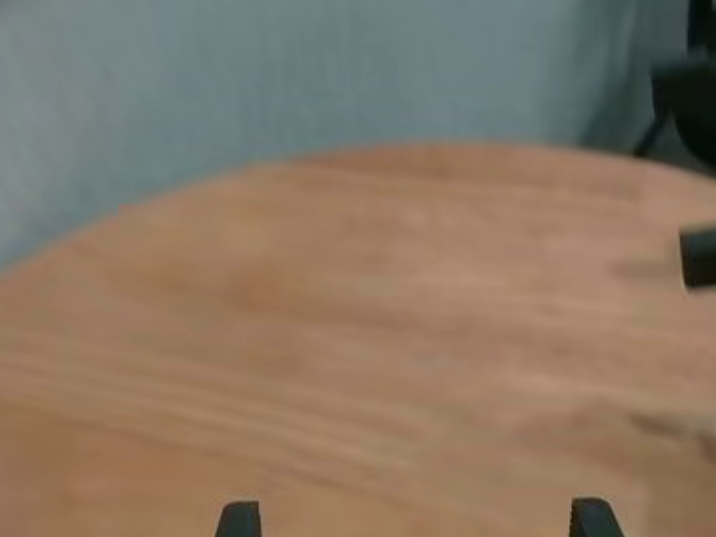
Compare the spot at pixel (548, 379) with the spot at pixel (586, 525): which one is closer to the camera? the spot at pixel (586, 525)
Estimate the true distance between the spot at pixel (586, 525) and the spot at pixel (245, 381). 217 millimetres
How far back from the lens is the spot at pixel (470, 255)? 393 millimetres
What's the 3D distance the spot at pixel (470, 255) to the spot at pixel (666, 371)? 110 millimetres
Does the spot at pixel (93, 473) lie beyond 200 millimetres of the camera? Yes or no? yes
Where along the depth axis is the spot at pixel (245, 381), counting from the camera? 355 millimetres
